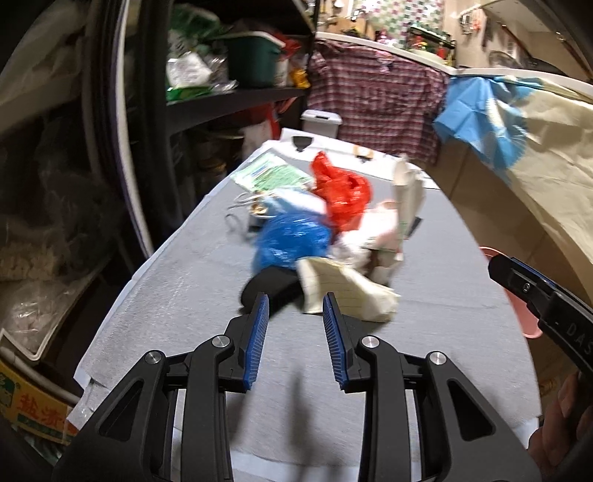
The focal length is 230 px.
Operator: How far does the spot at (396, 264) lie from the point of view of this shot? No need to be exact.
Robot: Maybe 9 in.
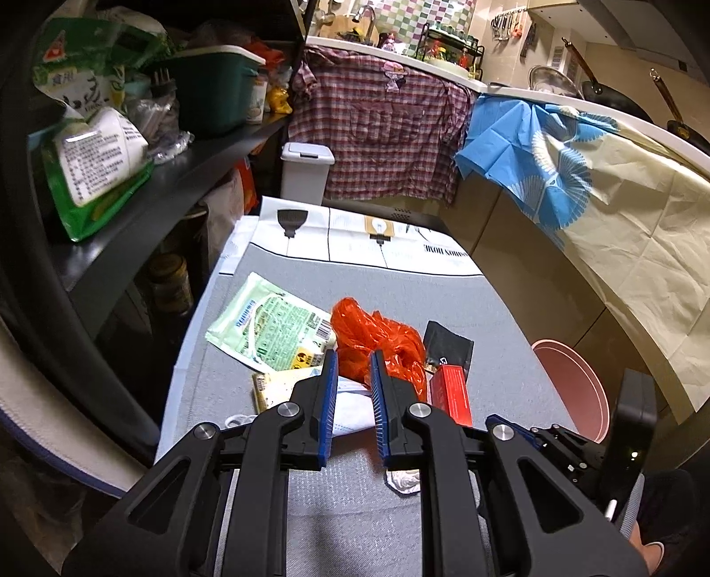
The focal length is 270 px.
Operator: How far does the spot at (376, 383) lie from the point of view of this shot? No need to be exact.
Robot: Maybe 4 in.
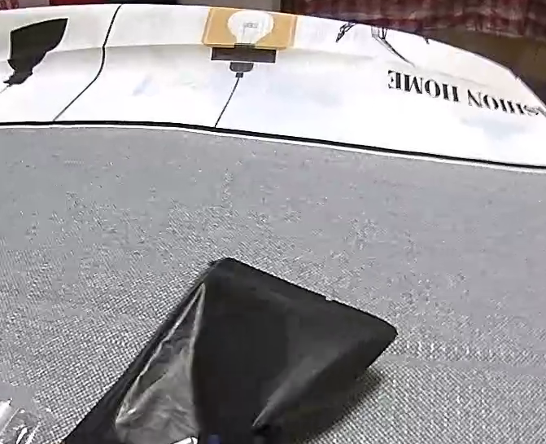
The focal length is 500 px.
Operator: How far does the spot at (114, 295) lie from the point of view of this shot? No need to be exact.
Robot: Maybe 7 in.
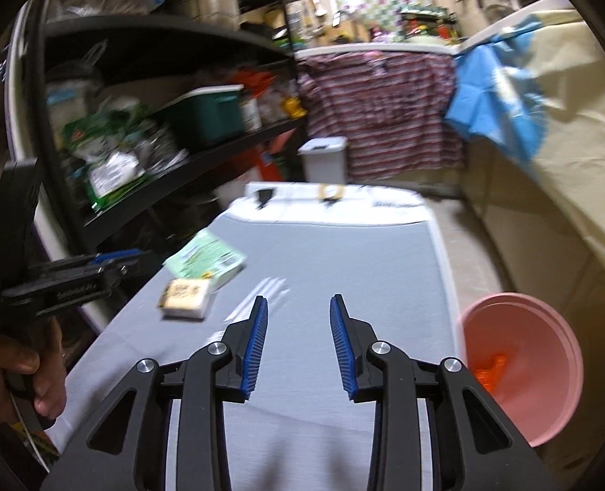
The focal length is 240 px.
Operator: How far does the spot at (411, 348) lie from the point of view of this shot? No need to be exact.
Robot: Maybe 9 in.
